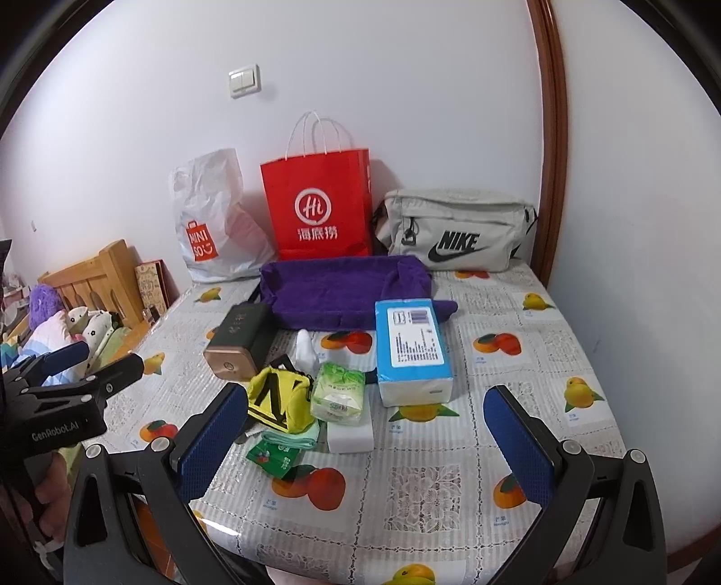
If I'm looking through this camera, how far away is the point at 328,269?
62.7 centimeters
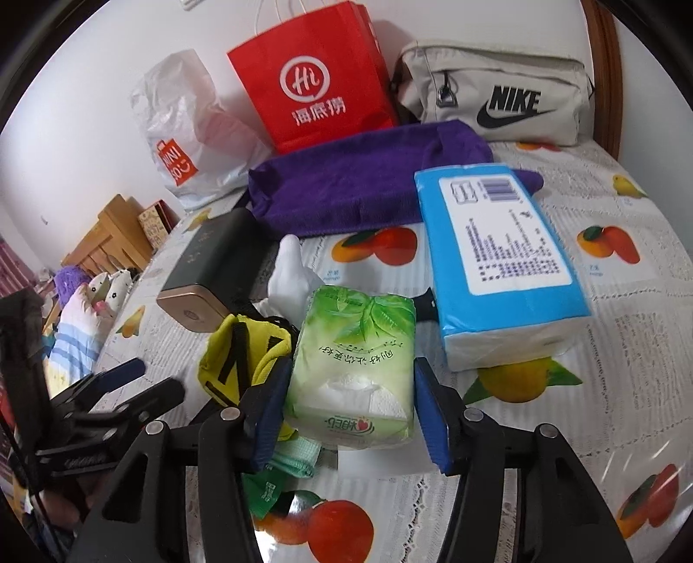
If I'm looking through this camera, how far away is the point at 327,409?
9.4 centimeters
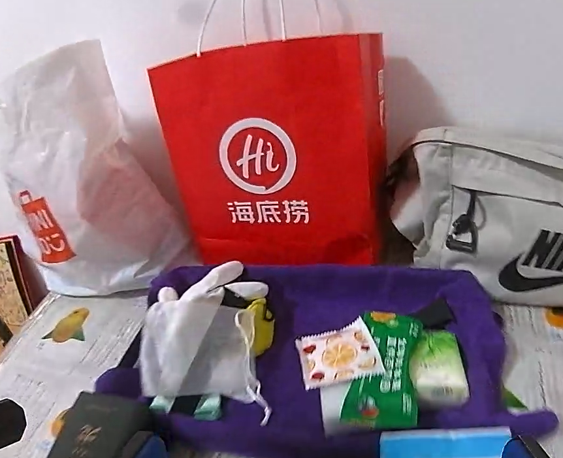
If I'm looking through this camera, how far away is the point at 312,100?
37.3 centimeters
